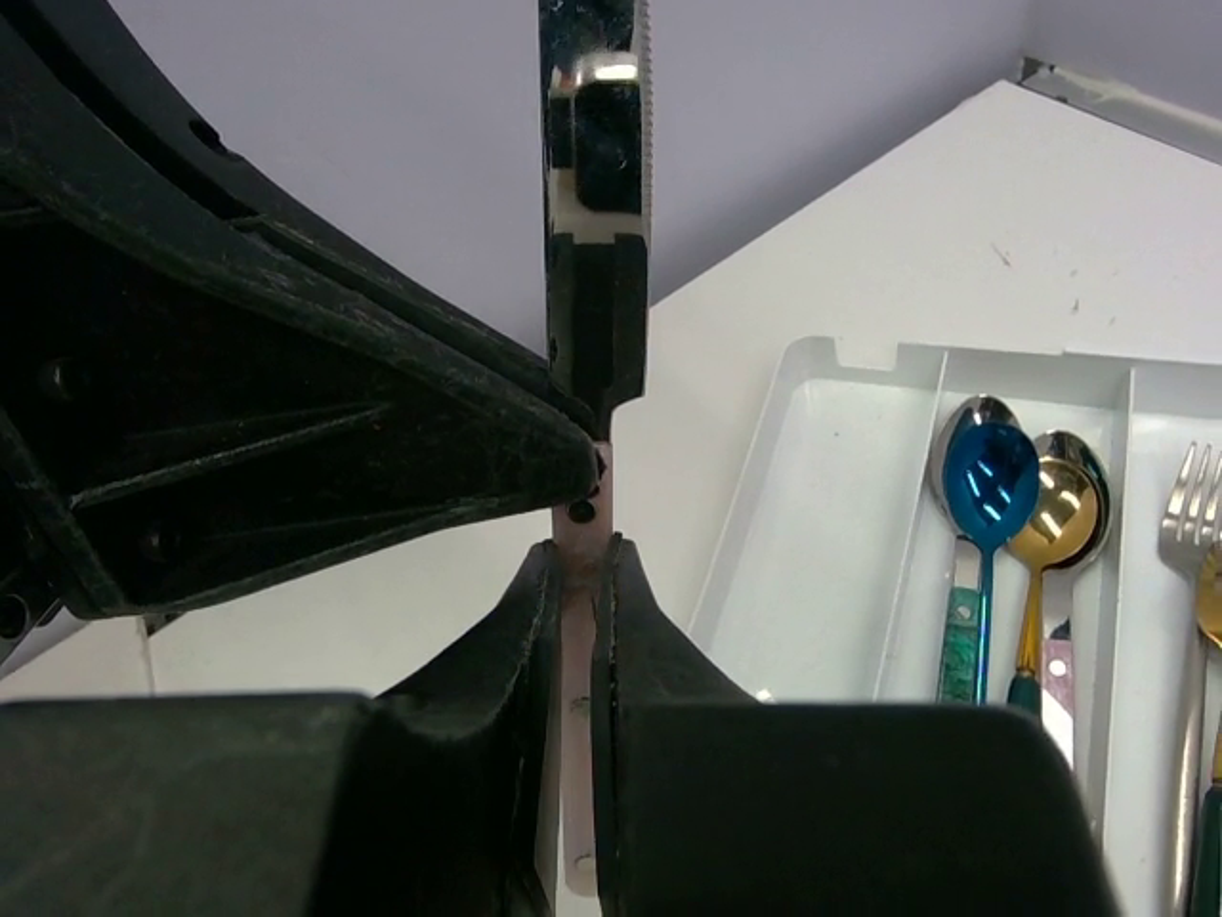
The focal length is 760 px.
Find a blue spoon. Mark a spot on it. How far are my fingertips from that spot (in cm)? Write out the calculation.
Where the fingertips would meet: at (588, 561), depth ≈ 14.9 cm
Blue spoon: at (990, 472), depth ≈ 32.8 cm
Ahead = object depth - fingertip depth = 32.8 - 14.9 = 17.9 cm
Right of the fingertips ≈ 16.9 cm
Down from the fingertips ≈ -1.5 cm
Straight-line distance = √(ahead² + right² + down²) = √(17.9² + 16.9² + (-1.5)²) = 24.7 cm
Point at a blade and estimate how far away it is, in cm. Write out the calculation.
Position in the image: (596, 96)
Edges: (547, 220), (648, 218)
Size in pixels = √((648 - 547)² + (220 - 218)²) = 101 px
Physical size ≈ 1.7 cm
Distance = focal length · physical size / size in pixels = 760 · 1.7 / 101 = 12.8 cm
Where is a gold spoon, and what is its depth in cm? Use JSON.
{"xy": [1062, 524], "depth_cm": 32.0}
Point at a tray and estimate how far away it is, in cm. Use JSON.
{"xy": [821, 606], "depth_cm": 35.0}
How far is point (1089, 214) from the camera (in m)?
0.440
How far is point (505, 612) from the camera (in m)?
0.106
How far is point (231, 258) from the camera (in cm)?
10.5
